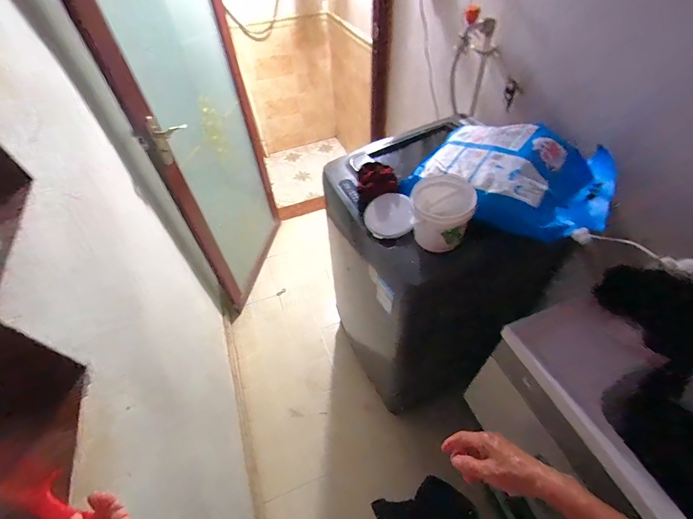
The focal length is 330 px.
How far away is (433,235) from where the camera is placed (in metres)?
0.682

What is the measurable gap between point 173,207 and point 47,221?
627mm

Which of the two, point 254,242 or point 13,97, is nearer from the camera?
point 13,97

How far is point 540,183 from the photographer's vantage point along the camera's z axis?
2.292 feet

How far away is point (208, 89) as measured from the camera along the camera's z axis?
4.022 ft

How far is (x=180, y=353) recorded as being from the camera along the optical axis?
968 mm

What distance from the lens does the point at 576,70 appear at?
85.1 cm

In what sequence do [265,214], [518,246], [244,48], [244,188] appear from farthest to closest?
[244,48] > [265,214] > [244,188] > [518,246]

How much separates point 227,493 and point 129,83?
3.920 feet

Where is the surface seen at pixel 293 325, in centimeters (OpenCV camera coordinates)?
(-27.9, 34.5, 171.0)

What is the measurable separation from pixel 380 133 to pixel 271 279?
1.015 metres

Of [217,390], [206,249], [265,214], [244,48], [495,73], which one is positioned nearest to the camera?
[495,73]

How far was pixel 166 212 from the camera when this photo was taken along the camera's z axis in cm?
117.4

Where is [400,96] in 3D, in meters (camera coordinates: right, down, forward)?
(0.249, -0.753, 1.499)

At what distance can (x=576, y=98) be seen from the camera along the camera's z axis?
3.000 feet

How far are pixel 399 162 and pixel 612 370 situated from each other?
73.1cm

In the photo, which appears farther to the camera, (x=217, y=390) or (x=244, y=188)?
(x=244, y=188)

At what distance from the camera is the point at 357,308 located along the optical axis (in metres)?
1.382

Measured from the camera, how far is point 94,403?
531mm

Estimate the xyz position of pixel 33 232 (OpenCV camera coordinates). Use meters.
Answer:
(-0.487, -0.041, 0.507)

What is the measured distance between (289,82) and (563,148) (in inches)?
80.42

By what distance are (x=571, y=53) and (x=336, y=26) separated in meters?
1.460

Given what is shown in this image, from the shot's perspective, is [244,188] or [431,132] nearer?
[431,132]
